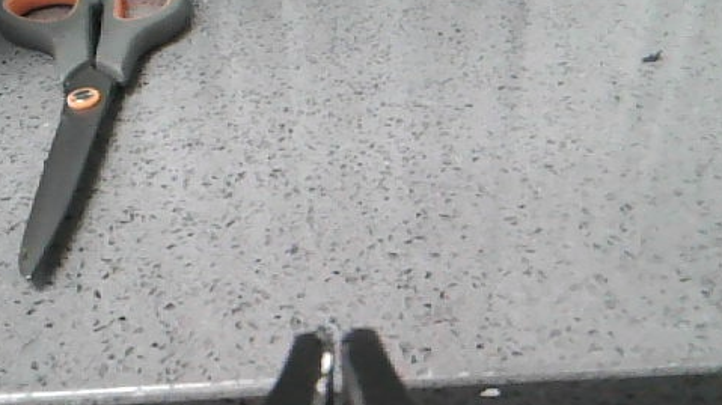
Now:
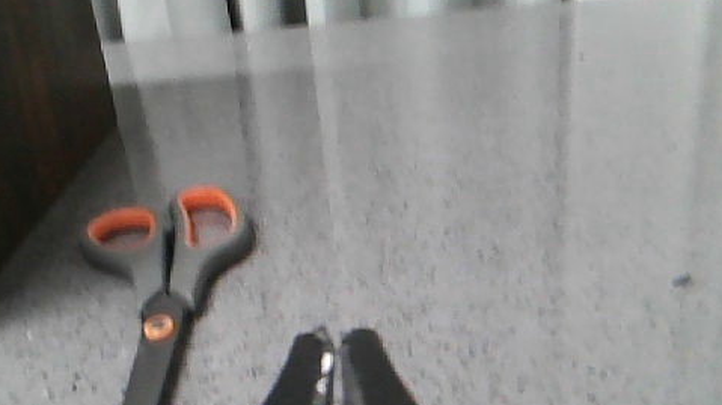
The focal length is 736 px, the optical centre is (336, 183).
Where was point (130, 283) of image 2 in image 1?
[52, 57]
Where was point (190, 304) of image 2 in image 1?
[120, 78]
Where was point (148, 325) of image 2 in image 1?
[72, 98]
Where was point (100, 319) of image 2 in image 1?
[19, 93]
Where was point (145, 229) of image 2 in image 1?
[69, 4]
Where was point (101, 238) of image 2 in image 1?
[20, 13]
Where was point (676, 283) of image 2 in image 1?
[645, 61]
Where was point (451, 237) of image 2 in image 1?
[409, 16]
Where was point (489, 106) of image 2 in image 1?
out of view
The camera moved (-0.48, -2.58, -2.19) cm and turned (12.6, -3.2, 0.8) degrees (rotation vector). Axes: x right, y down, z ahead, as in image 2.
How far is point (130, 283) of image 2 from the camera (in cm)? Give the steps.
Match in image 1: (52, 57)
Lens distortion: small
With the camera's turn undone = (52, 57) rotated by (-12.6, 3.2, -0.8) degrees = (101, 225)
Shift in y = 225 - 283 = -58 px
Pixels from centre = 225 - 183 = 42 px
Depth = (focal length * move down - pixels from centre * move ahead) / shift = (736 * (-2.58) - 42 * (-2.19)) / (-58) = (-1898.88 - (-91.98)) / (-58) = -1806.9 / (-58) = 31.2 cm
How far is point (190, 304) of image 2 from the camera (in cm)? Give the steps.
Match in image 1: (120, 78)
Lens distortion: small
With the camera's turn undone = (120, 78) rotated by (-12.6, 3.2, -0.8) degrees = (165, 244)
Shift in y = 244 - 304 = -60 px
Pixels from centre = 244 - 183 = 61 px
Depth = (focal length * move down - pixels from centre * move ahead) / shift = (736 * (-2.58) - 61 * (-2.19)) / (-60) = (-1898.88 - (-133.59)) / (-60) = -1765.29 / (-60) = 29.4 cm
